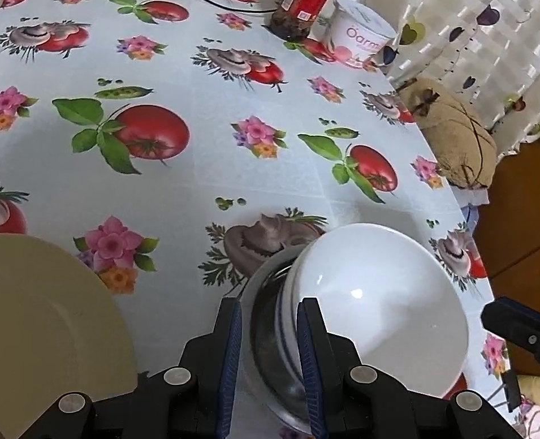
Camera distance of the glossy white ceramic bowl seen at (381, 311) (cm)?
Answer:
I'd say 18.8 centimetres.
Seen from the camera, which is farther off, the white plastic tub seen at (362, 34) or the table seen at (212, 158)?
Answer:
Farther: the white plastic tub
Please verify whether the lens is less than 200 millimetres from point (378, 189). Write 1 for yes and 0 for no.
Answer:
0
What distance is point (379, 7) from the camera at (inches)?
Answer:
Estimated at 21.5 inches.
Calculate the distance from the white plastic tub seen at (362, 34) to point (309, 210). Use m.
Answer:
Around 0.334 metres.
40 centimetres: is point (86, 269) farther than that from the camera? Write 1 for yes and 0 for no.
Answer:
0
